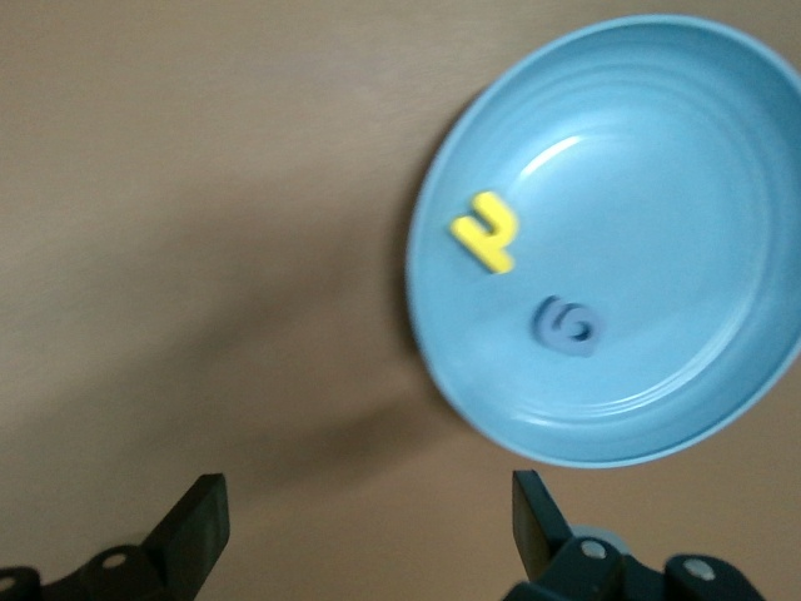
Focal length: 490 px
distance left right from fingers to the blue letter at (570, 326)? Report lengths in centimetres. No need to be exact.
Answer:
9 centimetres right.
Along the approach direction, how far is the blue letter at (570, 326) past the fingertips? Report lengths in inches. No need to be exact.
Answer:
Approximately 3 inches.
